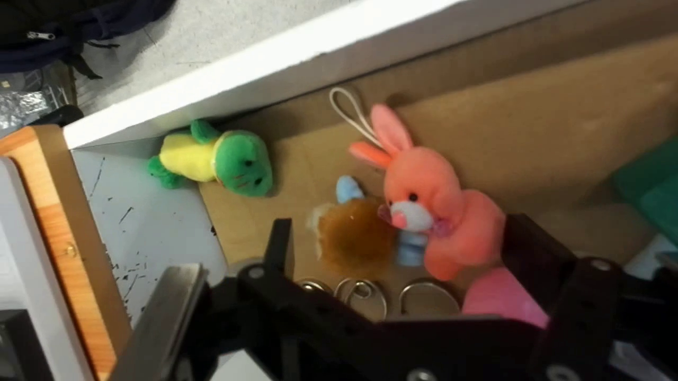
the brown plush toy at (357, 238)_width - 45 millimeters
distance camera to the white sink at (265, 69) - 138 millimeters
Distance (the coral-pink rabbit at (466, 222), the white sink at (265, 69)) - 108 millimeters
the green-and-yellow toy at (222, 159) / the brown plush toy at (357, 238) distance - 84 millimeters
